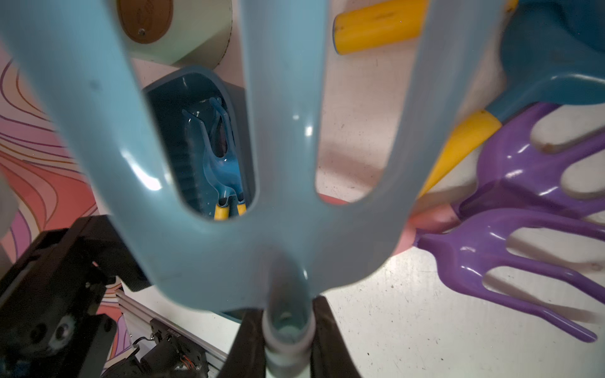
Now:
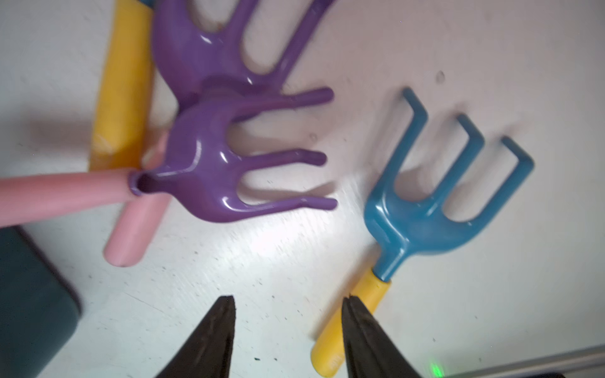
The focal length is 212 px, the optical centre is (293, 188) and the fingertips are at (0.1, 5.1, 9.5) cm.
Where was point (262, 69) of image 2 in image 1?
[571, 192]
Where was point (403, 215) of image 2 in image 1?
out of view
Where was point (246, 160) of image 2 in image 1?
[506, 256]
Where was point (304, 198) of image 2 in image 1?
[544, 309]
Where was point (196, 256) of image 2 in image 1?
[391, 289]
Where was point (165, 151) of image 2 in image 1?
[443, 223]
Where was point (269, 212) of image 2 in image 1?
[496, 302]
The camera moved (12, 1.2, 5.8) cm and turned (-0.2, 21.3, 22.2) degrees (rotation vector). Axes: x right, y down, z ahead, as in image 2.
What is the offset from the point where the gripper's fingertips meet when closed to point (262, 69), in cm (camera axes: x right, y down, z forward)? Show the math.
Same point in image 1: (571, 192)
Lens distortion: small
Corrected for the turn = (571, 192) rotated by (0.2, -21.3, -22.2) degrees = (411, 127)
Shift in x = 411 - 262 = 149 px
Pixels from centre = 411 - 293 = 118 px
Depth = (focal length · move right - pixels from centre · move ahead) / shift = (212 · 12 - 118 · 5.8) / 149 = (2544 - 684.4) / 149 = 1859.6 / 149 = 12.5 cm
Right of the camera ≈ -1.8 cm
Down from the camera ≈ -6.5 cm
From the fingertips = (right, down, depth) - fingertips = (-1.8, -6.5, 12.5) - (0.1, 5.1, 9.5) = (-1.9, -11.6, 3.0) cm
If I closed now, would that point be between the fingertips? no
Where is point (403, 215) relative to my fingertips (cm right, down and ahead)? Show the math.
Same point in image 1: out of view, so can't triangulate
Depth ≈ 12.8 cm
Right of the camera = (x - centre x) · depth / focal length = (403 - 293) · 12.8 / 212 = 6.6 cm
Down from the camera = (y - centre y) · depth / focal length = (215 - 188) · 12.8 / 212 = 1.6 cm
From the fingertips = (right, down, depth) - fingertips = (6.6, 1.6, 12.8) - (0.1, 5.1, 9.5) = (6.5, -3.5, 3.3) cm
If I closed now, would that point be between the fingertips? no
